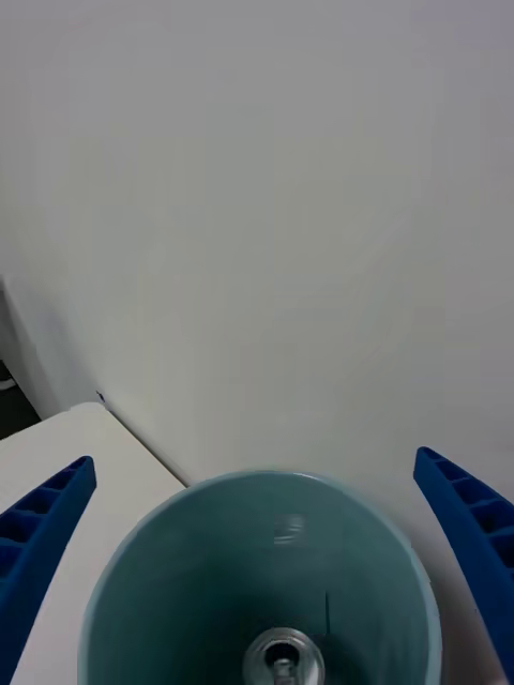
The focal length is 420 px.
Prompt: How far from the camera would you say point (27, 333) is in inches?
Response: 48.4

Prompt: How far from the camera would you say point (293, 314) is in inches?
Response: 10.5

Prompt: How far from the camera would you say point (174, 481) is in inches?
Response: 22.7

